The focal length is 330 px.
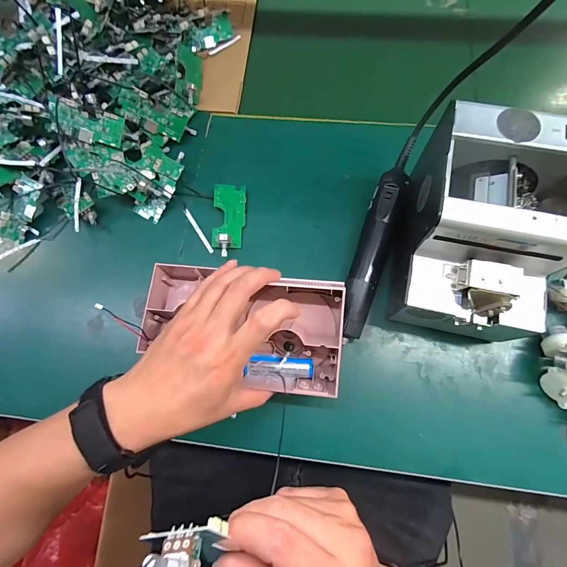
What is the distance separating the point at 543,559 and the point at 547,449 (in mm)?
875

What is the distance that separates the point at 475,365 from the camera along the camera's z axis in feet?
1.208

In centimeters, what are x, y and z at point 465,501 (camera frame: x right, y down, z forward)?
(53.2, 63.7, 96.3)

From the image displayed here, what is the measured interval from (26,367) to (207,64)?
52.9 centimetres

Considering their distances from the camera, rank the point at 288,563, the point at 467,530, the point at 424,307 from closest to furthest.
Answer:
1. the point at 288,563
2. the point at 424,307
3. the point at 467,530

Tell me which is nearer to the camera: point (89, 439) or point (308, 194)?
point (89, 439)

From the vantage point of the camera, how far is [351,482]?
0.465 meters

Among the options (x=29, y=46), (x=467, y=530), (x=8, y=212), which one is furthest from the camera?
(x=467, y=530)

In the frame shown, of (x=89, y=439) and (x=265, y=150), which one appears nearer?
(x=89, y=439)

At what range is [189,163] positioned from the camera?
0.456m

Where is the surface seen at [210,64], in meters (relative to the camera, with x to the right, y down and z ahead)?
(-0.113, -0.340, 0.511)

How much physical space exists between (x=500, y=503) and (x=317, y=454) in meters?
0.939

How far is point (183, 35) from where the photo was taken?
1.669 feet

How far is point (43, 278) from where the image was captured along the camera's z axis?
1.459 feet

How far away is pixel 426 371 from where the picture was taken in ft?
1.213

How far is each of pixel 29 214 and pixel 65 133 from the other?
116 millimetres

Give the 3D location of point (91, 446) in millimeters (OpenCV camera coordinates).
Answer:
(-135, 114, 231)

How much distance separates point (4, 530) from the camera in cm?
24.4

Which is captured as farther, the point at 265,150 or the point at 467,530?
the point at 467,530

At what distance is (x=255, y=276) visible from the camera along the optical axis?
0.924 ft

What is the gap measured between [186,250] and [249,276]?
179 mm

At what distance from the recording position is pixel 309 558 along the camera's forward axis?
175 millimetres

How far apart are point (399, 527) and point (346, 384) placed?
231 millimetres
